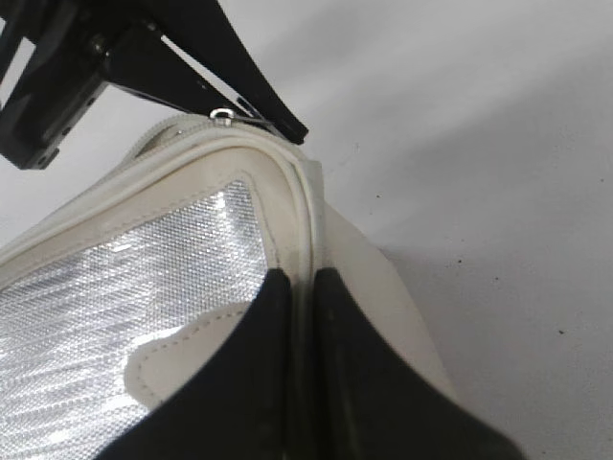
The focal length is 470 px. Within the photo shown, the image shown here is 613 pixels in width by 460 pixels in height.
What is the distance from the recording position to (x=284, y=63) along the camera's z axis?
333 millimetres

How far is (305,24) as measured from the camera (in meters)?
0.344

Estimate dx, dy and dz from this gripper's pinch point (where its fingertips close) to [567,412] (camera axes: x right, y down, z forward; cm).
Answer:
(10.3, 5.3, 6.5)

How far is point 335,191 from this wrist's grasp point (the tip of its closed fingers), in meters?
0.155

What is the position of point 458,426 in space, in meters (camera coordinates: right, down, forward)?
(0.019, 0.027, 0.060)

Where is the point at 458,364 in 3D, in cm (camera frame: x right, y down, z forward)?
(6.6, 6.7, 20.7)

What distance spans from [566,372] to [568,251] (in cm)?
5.3

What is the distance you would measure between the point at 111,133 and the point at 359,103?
199 millimetres

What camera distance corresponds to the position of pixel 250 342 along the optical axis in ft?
0.278

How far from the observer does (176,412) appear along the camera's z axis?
0.065m

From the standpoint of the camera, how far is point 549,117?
9.59 inches

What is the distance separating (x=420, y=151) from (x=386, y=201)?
3.5 centimetres

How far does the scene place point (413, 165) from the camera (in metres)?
0.260

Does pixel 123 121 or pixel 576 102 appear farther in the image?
pixel 123 121

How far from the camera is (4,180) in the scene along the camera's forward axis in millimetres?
390

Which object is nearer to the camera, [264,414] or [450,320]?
[264,414]

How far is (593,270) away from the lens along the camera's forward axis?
0.672ft

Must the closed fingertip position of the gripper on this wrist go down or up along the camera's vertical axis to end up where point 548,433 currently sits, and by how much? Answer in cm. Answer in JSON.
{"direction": "down", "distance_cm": 6.1}

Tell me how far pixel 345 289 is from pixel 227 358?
0.114ft

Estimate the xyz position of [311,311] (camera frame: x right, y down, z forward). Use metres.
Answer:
(0.001, 0.023, 0.107)

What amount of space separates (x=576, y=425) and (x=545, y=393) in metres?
0.015

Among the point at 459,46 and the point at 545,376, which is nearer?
the point at 545,376

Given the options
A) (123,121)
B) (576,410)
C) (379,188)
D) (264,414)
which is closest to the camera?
(264,414)

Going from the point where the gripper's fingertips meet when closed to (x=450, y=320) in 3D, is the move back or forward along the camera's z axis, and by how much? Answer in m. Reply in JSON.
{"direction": "forward", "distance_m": 0.096}

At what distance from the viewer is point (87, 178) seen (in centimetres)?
35.3

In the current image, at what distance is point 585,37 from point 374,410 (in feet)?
0.876

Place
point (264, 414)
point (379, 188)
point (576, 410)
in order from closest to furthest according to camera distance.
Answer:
point (264, 414) → point (576, 410) → point (379, 188)
